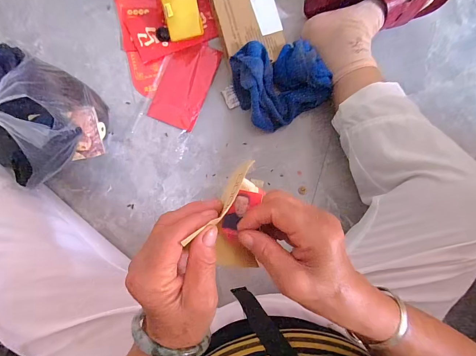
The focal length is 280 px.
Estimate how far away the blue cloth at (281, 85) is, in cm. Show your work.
Edge pixels: (239, 104), (319, 56)
Physical span ~ 17.0 cm
Apparent span = sqrt((319 - 239)**2 + (104 - 56)**2) = 93 px
Distance = focal length * physical span / apparent span = 280 * 17.0 / 93 = 51.2 cm
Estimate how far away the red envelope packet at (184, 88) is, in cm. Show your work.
Edge pixels: (206, 44), (172, 126)
Physical span ~ 16.8 cm
Apparent span = sqrt((206 - 172)**2 + (126 - 44)**2) = 89 px
Distance = focal length * physical span / apparent span = 280 * 16.8 / 89 = 52.9 cm
